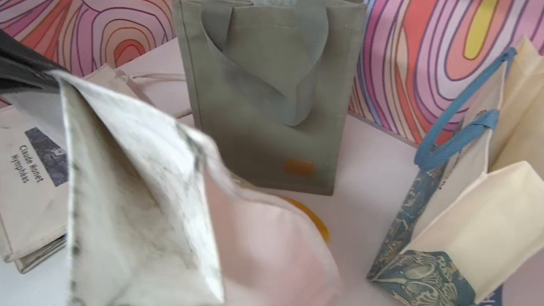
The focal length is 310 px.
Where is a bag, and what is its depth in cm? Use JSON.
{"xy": [270, 30], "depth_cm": 40.7}
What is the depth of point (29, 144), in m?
0.588
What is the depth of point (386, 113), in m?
0.693
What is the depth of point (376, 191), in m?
0.571
